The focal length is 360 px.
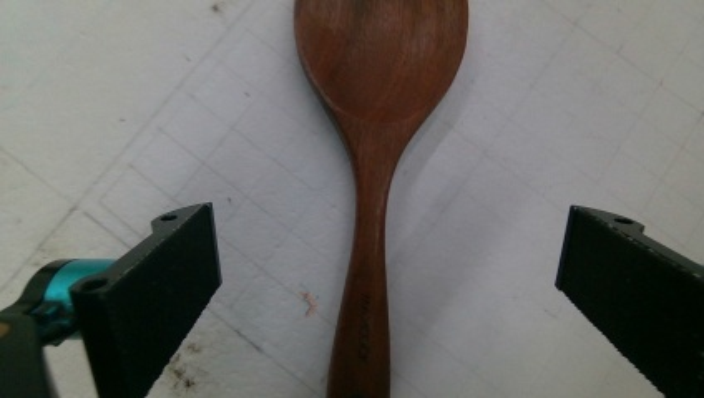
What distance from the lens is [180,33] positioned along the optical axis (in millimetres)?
162

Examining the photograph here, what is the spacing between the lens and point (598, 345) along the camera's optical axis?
0.150 metres

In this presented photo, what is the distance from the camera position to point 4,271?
14.3cm

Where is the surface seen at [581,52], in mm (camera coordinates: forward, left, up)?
(169, -109, 70)

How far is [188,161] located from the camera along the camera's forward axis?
153mm

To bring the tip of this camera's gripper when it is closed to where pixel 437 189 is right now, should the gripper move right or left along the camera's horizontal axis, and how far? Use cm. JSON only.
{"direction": "right", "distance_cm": 2.7}

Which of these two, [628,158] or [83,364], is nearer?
[83,364]

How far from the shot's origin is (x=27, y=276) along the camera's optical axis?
0.143m

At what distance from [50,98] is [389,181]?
15.0 centimetres

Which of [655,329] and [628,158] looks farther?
[628,158]

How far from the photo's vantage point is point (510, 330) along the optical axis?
149 millimetres

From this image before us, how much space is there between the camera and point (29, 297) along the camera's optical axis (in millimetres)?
74

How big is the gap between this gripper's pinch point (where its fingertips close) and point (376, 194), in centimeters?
2.9

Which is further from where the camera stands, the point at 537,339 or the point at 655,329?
the point at 537,339

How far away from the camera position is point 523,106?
0.537ft

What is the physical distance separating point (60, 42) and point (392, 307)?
0.609 ft

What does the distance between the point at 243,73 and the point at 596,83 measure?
0.163 metres

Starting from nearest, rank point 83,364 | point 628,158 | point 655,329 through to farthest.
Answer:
point 655,329
point 83,364
point 628,158

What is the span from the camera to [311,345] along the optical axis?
0.474ft

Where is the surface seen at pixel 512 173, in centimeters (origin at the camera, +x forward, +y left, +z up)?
(15.9, -7.1, 1.1)

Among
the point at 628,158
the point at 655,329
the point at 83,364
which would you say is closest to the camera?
the point at 655,329

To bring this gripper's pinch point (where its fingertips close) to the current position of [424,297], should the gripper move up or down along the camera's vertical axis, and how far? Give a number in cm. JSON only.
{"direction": "down", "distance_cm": 3.3}

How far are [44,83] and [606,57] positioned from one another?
25.5 cm

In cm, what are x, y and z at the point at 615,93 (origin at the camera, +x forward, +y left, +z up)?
(16.7, -12.3, 4.9)

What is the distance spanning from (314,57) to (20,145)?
0.129 meters

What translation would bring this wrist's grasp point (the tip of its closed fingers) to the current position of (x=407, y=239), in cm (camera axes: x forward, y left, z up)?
(3.9, -1.4, -1.0)

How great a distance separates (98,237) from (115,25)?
0.095 m
